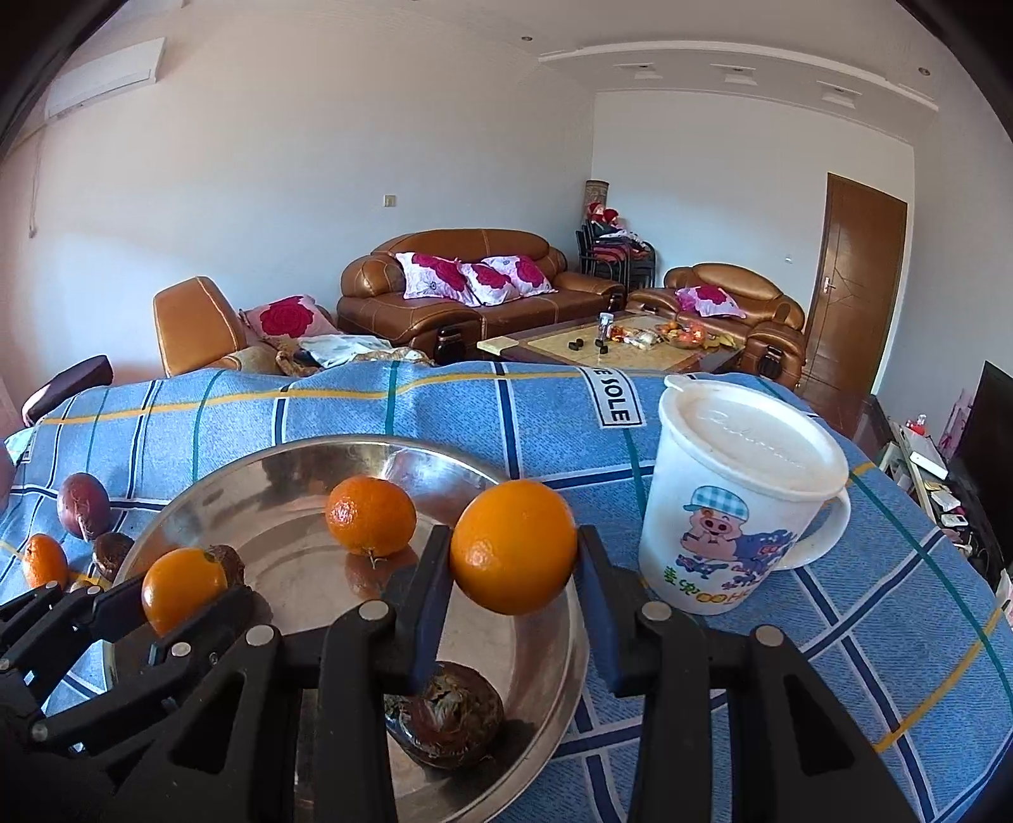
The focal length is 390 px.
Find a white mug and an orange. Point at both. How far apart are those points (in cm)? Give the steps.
White mug: at (744, 470), depth ≈ 12.5 cm
Orange: at (515, 535), depth ≈ 10.1 cm
Difference in the image plane ≈ 8.6 cm
Depth difference = 12.5 - 10.1 = 2.4 cm
Distance = √(difference in the image plane² + depth difference²) = √(8.6² + 2.4²) = 8.9 cm
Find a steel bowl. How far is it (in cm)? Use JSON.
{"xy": [261, 504], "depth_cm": 20.4}
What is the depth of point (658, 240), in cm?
349.4
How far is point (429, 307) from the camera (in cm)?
195.8
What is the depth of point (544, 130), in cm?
293.5
